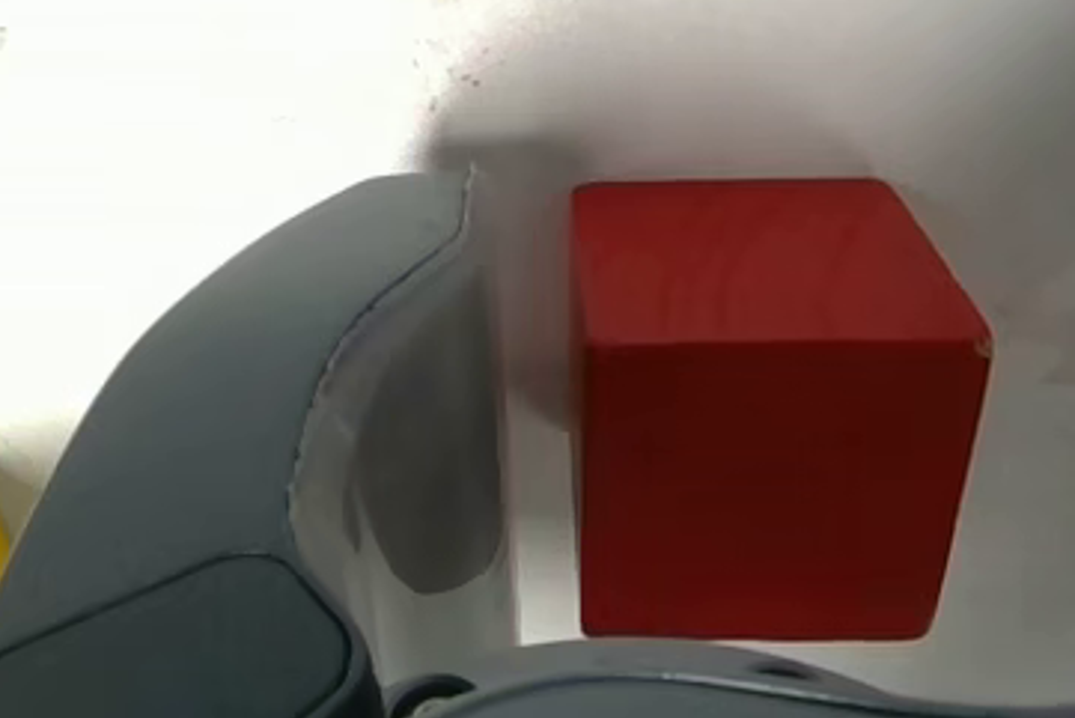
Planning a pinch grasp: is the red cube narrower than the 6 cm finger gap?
yep

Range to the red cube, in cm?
11.9 cm

